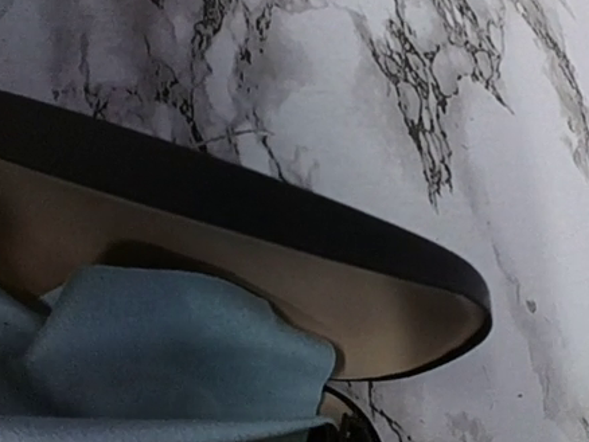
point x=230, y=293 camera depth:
4 inches
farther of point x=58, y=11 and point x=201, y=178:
Point x=58, y=11
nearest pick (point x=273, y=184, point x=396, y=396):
Point x=273, y=184
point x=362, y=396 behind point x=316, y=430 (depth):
2 inches
